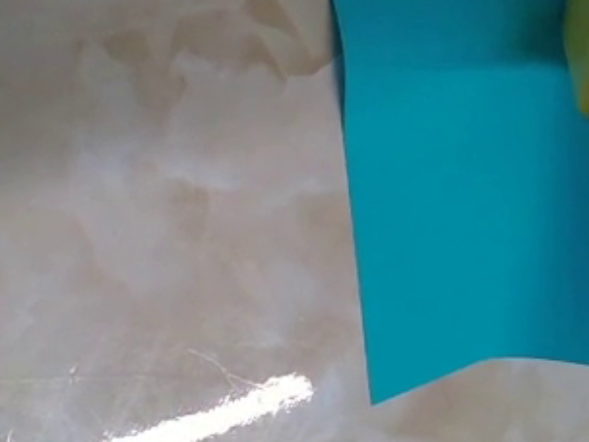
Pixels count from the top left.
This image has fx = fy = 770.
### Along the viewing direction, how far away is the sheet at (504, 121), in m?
Roughly 0.23 meters.

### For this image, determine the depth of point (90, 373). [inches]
Roughly 7 inches.

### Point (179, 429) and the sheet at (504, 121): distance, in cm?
Roughly 13 centimeters.

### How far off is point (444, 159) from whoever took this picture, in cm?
Roughly 22 centimeters.

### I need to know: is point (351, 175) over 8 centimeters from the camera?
Yes.

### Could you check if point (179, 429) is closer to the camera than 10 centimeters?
No.

